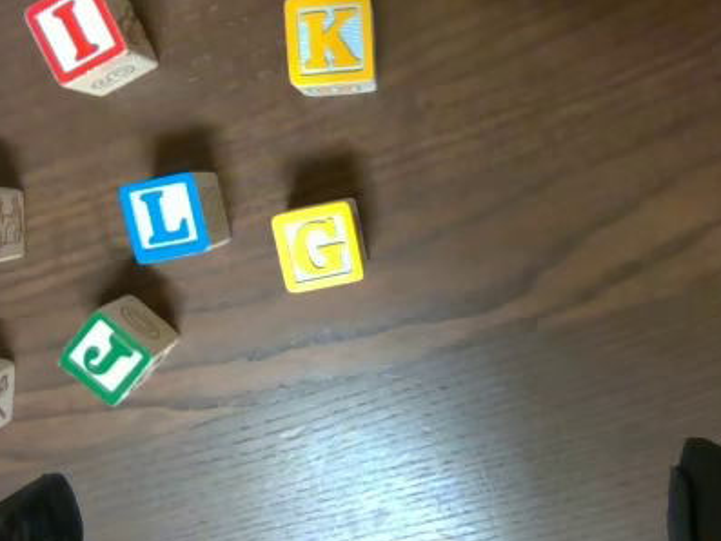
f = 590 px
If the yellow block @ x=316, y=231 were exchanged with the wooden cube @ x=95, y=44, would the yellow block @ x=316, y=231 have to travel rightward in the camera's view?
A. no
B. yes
A
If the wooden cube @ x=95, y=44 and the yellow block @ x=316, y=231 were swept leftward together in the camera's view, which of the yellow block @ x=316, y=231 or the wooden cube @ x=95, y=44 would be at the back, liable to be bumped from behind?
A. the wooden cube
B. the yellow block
B
